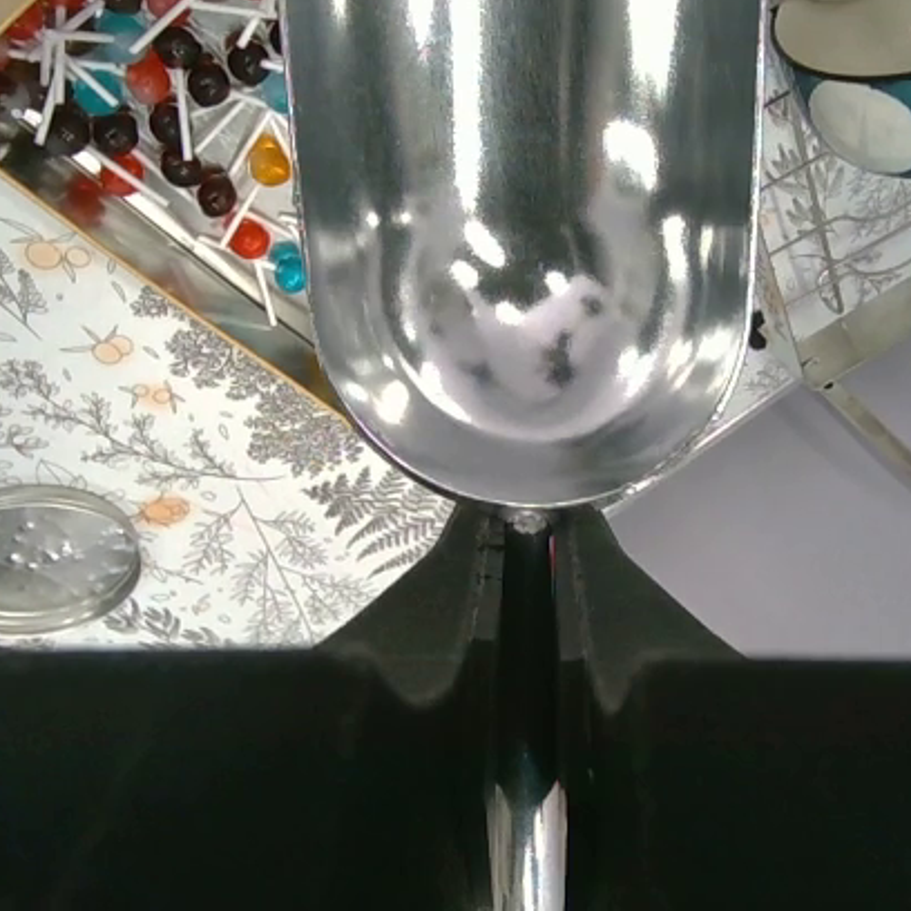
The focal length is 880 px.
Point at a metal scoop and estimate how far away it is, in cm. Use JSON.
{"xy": [525, 16], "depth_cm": 10.7}
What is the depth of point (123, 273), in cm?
32.8
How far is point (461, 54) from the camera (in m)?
0.108
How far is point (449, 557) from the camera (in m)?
0.106
